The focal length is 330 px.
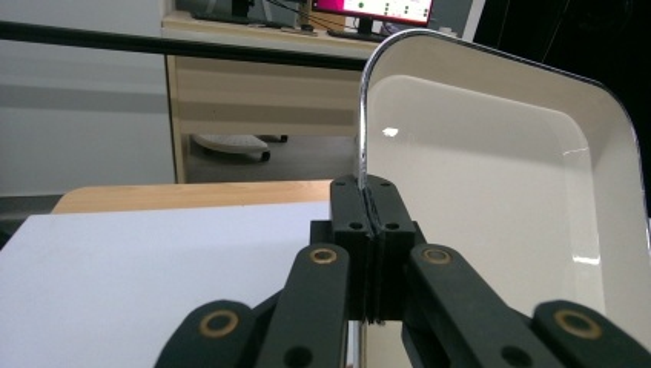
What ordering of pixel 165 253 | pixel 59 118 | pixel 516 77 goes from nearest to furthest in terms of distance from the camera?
pixel 516 77, pixel 165 253, pixel 59 118

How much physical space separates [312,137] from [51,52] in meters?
1.538

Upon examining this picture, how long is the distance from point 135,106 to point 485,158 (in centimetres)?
129.7

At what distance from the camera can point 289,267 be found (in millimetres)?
309

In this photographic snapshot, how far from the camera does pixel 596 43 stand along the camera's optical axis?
1.101 metres

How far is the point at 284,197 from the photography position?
1.488 ft

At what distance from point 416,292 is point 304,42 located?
1.293 metres

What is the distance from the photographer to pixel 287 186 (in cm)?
48.5

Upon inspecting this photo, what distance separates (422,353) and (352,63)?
3.623ft

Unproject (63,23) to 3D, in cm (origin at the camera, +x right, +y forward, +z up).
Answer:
(-82.3, 103.6, 50.3)

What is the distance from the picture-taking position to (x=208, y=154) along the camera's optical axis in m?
1.915

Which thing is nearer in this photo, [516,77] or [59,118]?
[516,77]

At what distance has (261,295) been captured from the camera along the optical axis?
0.903 ft

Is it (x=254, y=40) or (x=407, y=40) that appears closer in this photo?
(x=407, y=40)

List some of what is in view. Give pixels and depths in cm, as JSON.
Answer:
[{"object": "dish", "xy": [498, 177], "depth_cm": 19.2}]

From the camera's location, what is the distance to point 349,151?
2258 mm

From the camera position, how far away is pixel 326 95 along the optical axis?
4.631 ft

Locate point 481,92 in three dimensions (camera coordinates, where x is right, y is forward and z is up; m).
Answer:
(0.097, 0.208, 0.057)
